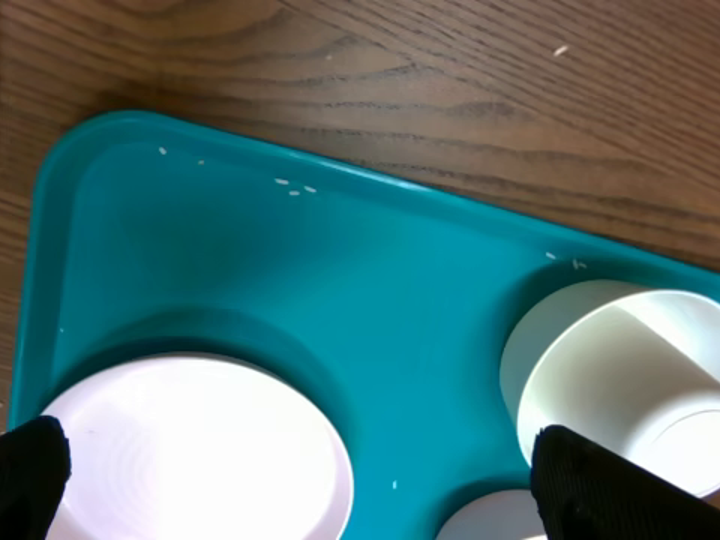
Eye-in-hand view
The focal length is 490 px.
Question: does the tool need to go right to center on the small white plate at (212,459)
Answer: no

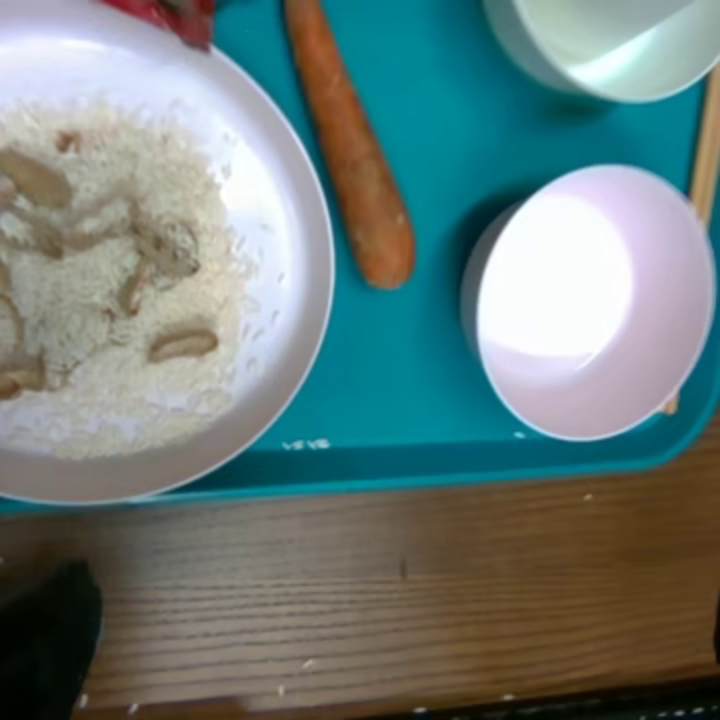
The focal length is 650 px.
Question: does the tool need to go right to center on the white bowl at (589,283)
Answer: yes

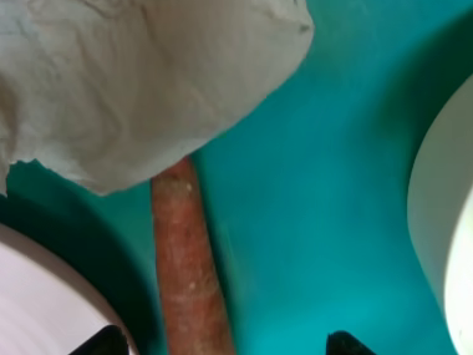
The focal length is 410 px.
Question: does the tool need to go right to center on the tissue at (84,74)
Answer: no

